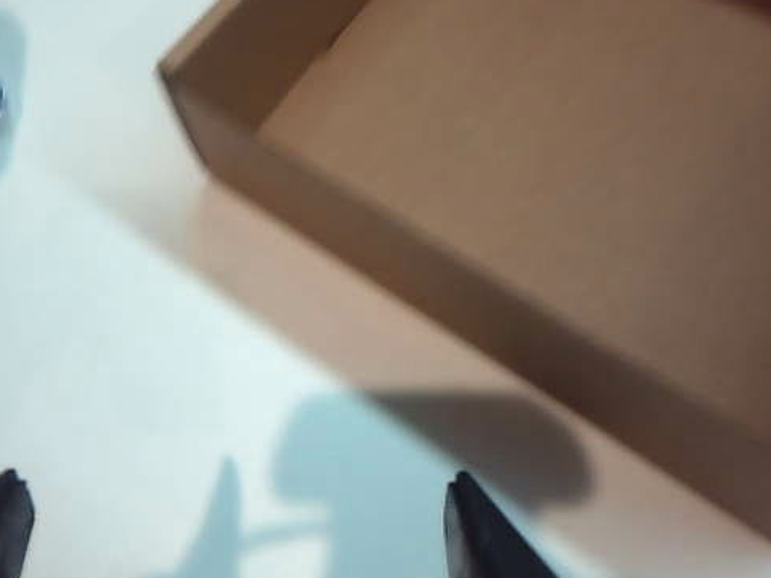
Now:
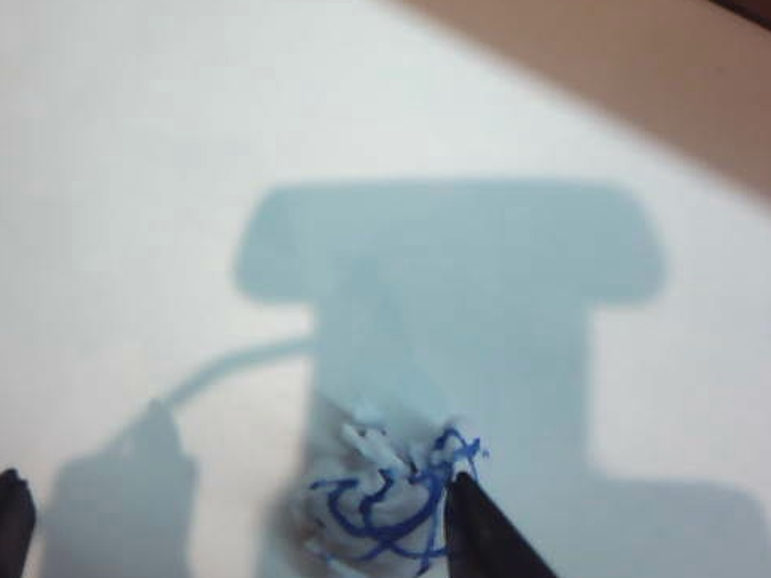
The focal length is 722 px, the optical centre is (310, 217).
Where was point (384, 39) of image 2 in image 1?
[247, 344]
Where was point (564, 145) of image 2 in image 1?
[359, 432]
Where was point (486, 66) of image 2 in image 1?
[312, 370]
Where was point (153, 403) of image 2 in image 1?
out of view
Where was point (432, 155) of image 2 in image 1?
[270, 431]
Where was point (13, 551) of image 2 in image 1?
on the gripper
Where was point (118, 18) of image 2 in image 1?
[67, 313]
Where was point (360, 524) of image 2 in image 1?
out of view
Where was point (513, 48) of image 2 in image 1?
[331, 359]
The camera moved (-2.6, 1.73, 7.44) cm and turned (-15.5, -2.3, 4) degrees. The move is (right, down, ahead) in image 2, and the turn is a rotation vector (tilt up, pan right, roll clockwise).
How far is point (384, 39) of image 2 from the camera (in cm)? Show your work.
Match in image 1: (247, 344)
Lens distortion: small
Without the rotation = (247, 344) rotated by (15.5, 2.3, -4) degrees = (279, 150)
Parallax in y = 150 - 39 = 111 px
Pixels from centre = 150 - 217 = -67 px
Depth = (focal length · move down - pixels from centre · move ahead) / parallax = (722 · 1.73 - (-67) · 7.44) / 111 = (1249.06 - (-498.48)) / 111 = 1747.54 / 111 = 15.7 cm
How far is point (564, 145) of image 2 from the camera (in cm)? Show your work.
Match in image 1: (359, 432)
Lens distortion: small
Without the rotation = (359, 432) rotated by (15.5, 2.3, -4) degrees = (393, 226)
Parallax in x = 393 - 564 = -171 px
Pixels from centre = 393 - 310 = 83 px
Depth = (focal length · move right - pixels from centre · move ahead) / parallax = (722 · (-2.6) - 83 · 7.44) / (-171) = (-1877.2 - 617.52) / (-171) = -2494.72 / (-171) = 14.6 cm
